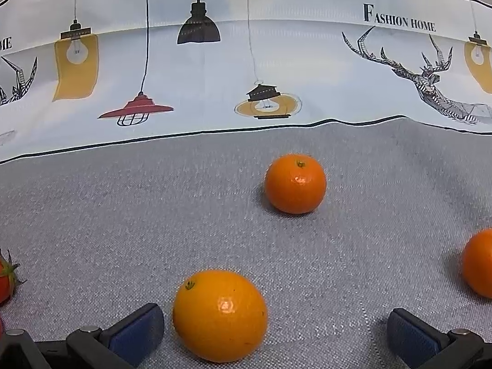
Could you check which is nearer to the camera, the grey woven counter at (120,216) or the big glossy orange?
The big glossy orange
